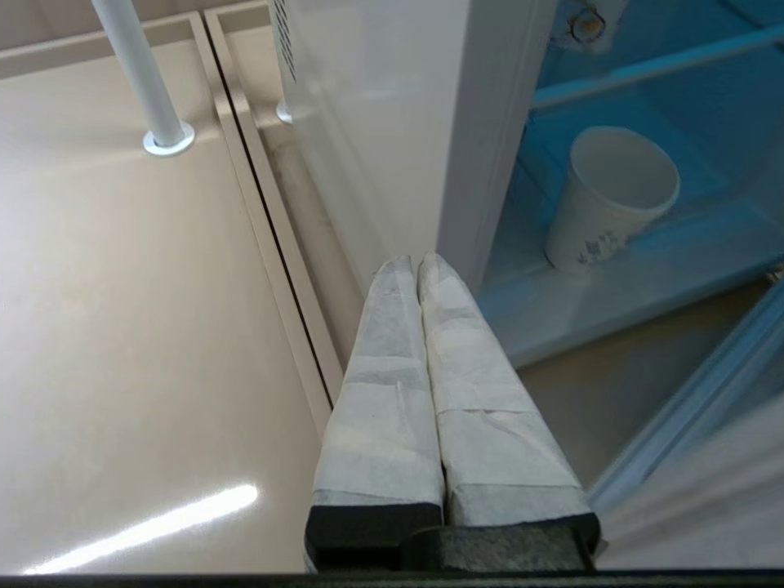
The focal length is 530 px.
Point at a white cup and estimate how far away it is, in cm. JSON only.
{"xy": [621, 189], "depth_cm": 37.2}
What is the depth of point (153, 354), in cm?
45.7
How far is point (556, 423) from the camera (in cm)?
41.7
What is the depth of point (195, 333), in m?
0.469
